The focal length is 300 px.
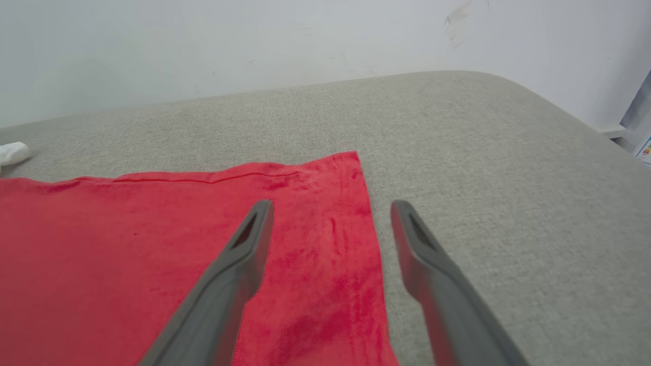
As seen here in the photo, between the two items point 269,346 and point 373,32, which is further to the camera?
point 373,32

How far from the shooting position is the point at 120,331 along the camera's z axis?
13.4cm

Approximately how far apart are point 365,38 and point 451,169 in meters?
0.393

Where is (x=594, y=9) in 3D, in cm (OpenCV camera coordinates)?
(50.4, -32.6, 53.8)

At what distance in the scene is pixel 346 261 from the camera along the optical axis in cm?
15.6

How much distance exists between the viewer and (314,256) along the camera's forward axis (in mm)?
159

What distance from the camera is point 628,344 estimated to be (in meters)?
0.122

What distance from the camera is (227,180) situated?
20.9 cm

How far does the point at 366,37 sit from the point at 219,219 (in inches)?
18.04

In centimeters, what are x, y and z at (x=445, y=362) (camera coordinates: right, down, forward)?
(2.7, 4.0, 6.4)

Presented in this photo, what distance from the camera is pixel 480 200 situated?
7.45 inches

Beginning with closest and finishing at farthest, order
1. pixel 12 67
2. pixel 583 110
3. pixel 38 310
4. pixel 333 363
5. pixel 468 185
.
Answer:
pixel 333 363
pixel 38 310
pixel 468 185
pixel 12 67
pixel 583 110

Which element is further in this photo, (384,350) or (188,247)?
(188,247)

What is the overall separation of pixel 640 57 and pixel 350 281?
0.877 meters

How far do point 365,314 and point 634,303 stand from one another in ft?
0.435

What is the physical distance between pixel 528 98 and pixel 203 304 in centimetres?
36.4

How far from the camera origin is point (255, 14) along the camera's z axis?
1.567ft

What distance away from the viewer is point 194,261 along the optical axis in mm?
160

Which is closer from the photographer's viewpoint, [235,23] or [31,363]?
[31,363]

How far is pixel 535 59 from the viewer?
586 mm

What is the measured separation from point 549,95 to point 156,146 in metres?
0.758

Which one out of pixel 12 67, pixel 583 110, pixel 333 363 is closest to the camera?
pixel 333 363

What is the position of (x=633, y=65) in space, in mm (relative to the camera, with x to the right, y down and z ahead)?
(675, -259, 622)
